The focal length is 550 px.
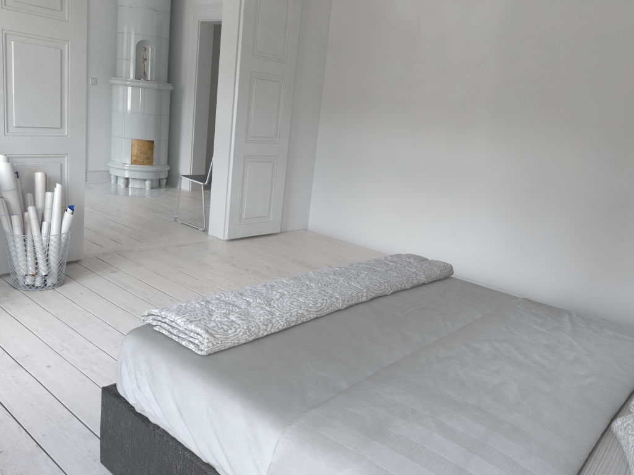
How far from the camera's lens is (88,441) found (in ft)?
6.46

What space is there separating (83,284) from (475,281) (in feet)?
9.74

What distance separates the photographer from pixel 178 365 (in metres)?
1.52

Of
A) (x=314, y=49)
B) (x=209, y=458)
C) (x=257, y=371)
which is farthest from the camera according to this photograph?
(x=314, y=49)

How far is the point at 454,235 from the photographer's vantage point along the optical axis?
4.68 metres

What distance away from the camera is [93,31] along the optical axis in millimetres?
6651

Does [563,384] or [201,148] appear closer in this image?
[563,384]

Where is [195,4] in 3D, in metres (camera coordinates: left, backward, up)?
(1.50, -6.78, 2.86)

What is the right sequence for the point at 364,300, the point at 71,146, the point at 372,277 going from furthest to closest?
the point at 71,146, the point at 372,277, the point at 364,300

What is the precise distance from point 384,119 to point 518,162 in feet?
4.31

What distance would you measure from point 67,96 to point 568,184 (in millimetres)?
3534

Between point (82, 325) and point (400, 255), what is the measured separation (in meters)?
1.70

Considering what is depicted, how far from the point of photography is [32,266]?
3.28 meters

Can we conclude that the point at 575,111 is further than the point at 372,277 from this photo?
Yes

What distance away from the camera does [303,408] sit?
133cm

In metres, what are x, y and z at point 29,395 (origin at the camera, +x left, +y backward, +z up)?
(1.16, -2.21, -0.64)

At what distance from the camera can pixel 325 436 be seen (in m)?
1.22

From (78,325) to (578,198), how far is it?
3.43 m

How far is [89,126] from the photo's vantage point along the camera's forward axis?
688 cm

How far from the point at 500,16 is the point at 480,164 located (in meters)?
1.14

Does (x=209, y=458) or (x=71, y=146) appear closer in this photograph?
(x=209, y=458)

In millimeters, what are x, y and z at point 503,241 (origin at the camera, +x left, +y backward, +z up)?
(-1495, -4398, -48)

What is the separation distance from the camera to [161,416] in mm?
1518
